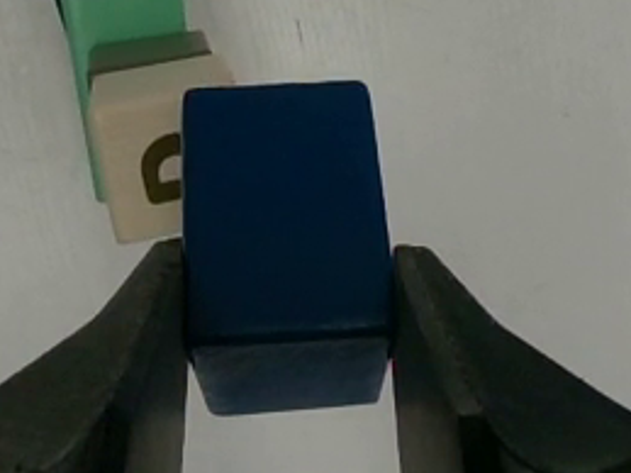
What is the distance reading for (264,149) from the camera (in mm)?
141

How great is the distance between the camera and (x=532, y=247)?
0.393 metres

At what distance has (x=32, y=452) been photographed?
0.072m

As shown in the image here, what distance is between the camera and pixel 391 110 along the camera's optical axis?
0.361 m

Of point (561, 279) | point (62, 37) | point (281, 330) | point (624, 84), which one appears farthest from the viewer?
point (561, 279)

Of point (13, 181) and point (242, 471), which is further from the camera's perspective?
point (242, 471)

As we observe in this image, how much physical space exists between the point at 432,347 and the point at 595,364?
333mm

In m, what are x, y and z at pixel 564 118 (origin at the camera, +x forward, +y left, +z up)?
(0.374, -0.097, 0.047)

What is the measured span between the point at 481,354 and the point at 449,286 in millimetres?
23

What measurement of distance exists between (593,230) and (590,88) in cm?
6.0

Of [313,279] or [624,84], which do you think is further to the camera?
[624,84]

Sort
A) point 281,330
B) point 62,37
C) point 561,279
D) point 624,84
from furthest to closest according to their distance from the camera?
point 561,279 > point 624,84 > point 62,37 > point 281,330

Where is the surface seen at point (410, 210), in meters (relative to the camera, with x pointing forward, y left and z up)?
(0.377, -0.037, 0.011)

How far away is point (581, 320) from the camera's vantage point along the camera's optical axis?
1.341 ft

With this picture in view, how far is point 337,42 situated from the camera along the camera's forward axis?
34.7 cm

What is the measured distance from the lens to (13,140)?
1.114 ft

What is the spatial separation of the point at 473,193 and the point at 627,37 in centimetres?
8.5

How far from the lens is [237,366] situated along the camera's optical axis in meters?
0.139

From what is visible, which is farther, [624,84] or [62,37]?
[624,84]

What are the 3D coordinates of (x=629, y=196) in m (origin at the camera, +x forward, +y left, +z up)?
(0.391, -0.128, 0.017)

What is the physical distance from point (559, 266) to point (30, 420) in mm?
340

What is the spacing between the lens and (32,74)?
1.089ft
